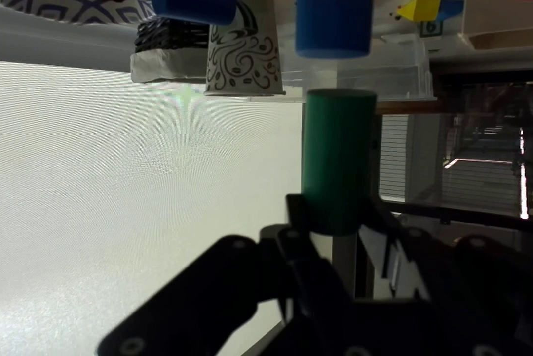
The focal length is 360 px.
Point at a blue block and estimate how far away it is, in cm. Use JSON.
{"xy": [333, 30], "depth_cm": 13.2}
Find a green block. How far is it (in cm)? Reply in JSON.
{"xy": [338, 154], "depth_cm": 14.4}
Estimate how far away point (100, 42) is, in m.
0.633
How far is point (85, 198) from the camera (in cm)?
65.9
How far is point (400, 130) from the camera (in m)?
1.387
